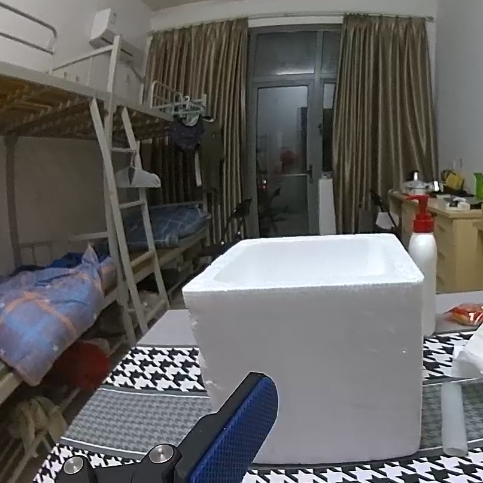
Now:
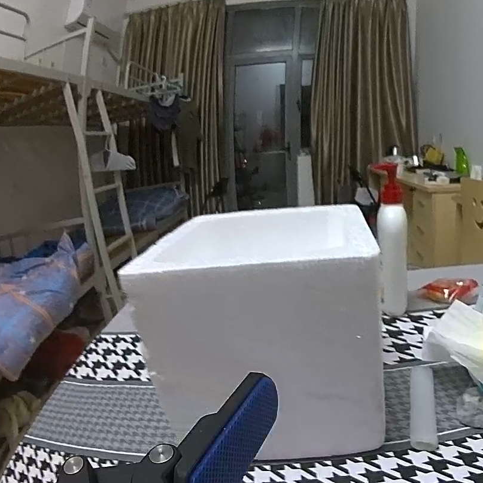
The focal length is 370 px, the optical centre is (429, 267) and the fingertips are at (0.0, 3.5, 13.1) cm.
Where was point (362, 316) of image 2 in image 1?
[406, 335]
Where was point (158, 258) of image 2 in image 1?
[217, 278]
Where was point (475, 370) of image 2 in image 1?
out of view
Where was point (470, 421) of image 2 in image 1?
out of view
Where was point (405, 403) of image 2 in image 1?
[436, 415]
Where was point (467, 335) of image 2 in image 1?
out of view
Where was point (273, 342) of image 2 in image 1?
[320, 356]
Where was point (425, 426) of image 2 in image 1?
[455, 435]
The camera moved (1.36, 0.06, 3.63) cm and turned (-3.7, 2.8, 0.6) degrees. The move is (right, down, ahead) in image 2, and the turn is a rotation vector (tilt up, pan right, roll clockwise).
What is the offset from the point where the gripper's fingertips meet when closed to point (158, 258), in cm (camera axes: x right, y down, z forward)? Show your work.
Same point in image 1: (217, 278)
Lens distortion: too large to triangulate
Depth ~ 21.9 cm
Right of the camera ~ -20.0 cm
Down from the camera ~ -0.6 cm
Offset = (right, down, depth) - fingertips = (-20.0, -0.6, 21.9) - (0.0, 3.5, 13.1) = (-20.0, -4.1, 8.8) cm
Would the fingertips close on that exact spot? no
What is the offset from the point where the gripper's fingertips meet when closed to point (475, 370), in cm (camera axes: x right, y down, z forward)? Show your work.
Same point in image 1: out of view, so can't triangulate
Depth ~ 29.3 cm
Right of the camera ~ 3.8 cm
Down from the camera ~ 8.5 cm
Offset = (right, down, depth) - fingertips = (3.8, 8.5, 29.3) - (0.0, 3.5, 13.1) = (3.8, 5.0, 16.2) cm
Would the fingertips close on that exact spot? no
